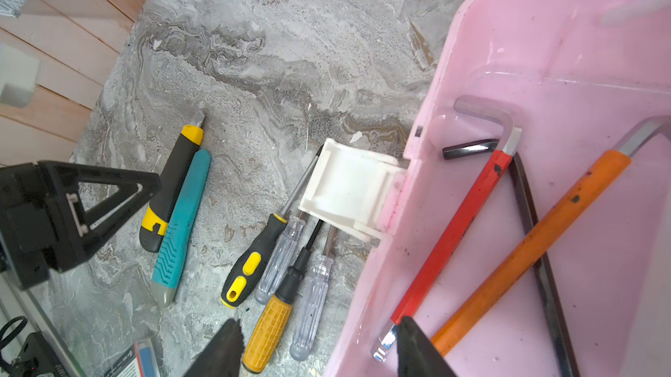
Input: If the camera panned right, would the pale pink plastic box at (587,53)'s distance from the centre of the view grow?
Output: no
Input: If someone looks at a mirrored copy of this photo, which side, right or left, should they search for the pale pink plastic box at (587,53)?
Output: left
